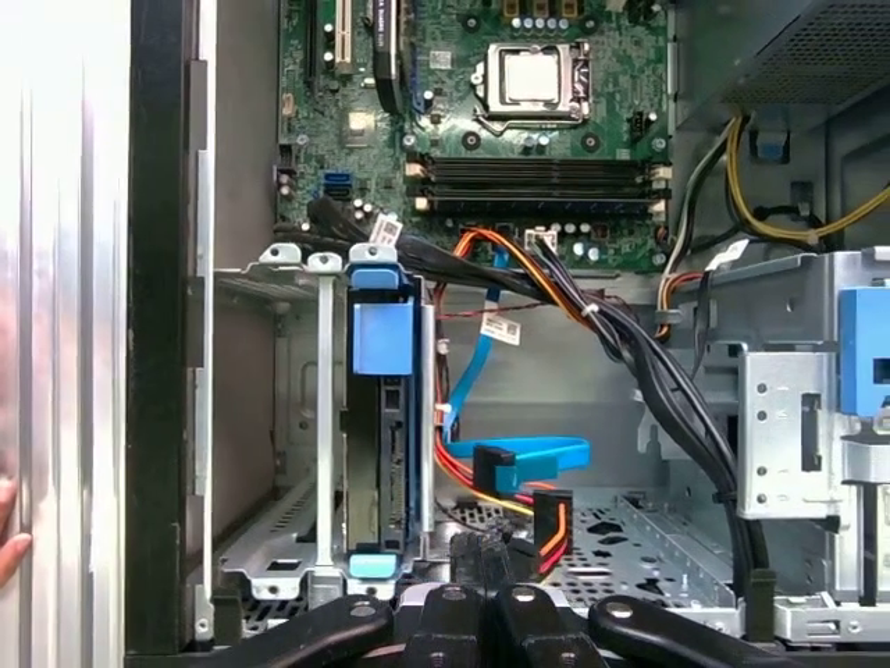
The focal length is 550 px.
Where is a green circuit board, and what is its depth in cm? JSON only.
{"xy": [338, 131], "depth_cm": 34.3}
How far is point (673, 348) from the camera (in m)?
0.321
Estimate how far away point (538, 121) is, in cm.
34.3
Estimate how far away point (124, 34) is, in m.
0.361
